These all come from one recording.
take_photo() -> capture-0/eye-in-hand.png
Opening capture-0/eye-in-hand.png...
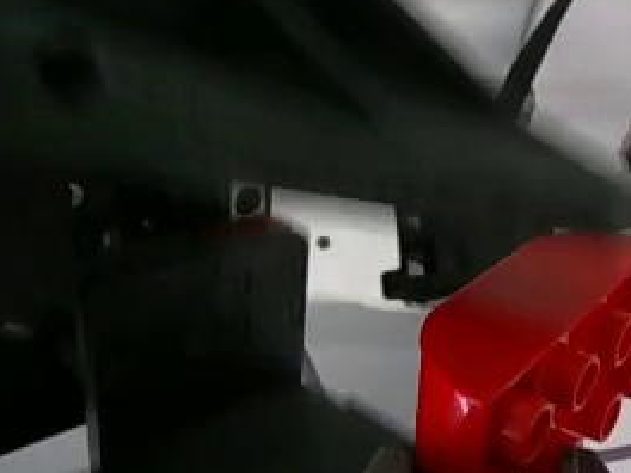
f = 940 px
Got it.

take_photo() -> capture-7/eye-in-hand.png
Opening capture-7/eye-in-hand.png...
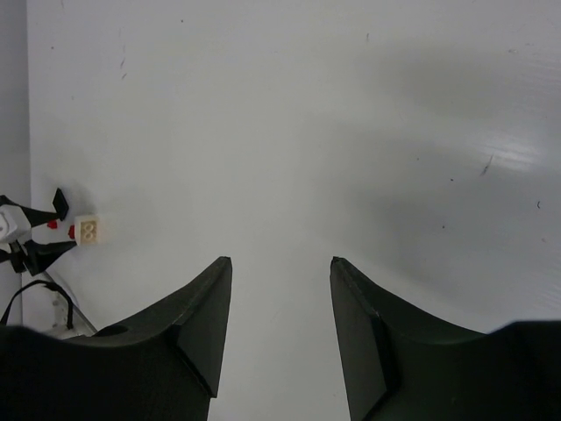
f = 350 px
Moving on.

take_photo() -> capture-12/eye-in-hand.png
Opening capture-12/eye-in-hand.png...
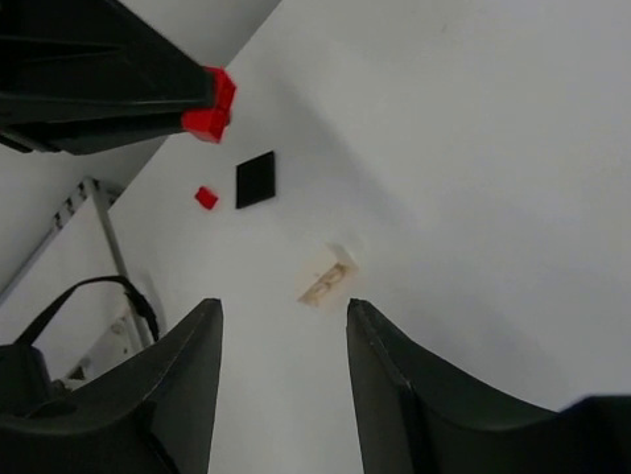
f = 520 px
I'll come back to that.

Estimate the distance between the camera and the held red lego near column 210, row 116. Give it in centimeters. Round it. 18
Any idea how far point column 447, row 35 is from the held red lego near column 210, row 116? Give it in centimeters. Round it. 30
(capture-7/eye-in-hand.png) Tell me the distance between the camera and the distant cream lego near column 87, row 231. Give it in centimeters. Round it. 57
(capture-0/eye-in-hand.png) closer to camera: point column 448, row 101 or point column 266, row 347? point column 448, row 101
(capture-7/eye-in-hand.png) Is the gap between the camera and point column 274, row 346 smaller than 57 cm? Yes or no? yes
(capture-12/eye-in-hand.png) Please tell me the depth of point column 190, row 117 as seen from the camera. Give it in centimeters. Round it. 19
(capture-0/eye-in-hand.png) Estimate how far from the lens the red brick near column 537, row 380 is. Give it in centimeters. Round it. 13
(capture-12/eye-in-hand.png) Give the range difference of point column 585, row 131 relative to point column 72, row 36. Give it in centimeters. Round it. 16
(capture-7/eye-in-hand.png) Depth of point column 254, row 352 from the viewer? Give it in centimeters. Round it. 39
